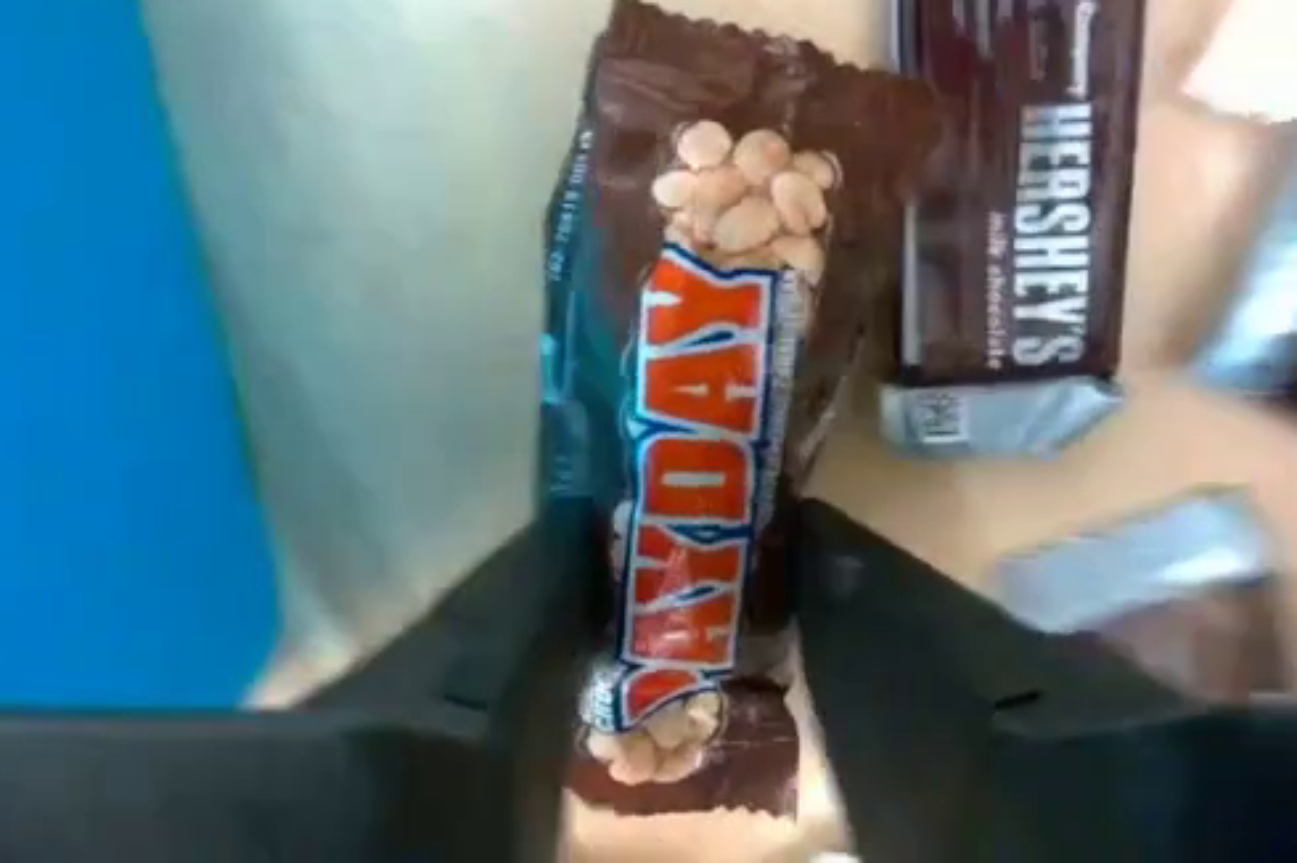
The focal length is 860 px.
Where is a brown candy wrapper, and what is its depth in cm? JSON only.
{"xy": [753, 146], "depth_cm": 8.2}
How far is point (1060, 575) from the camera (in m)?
0.116
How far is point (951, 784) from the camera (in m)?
0.064
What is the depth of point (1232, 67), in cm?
10.3
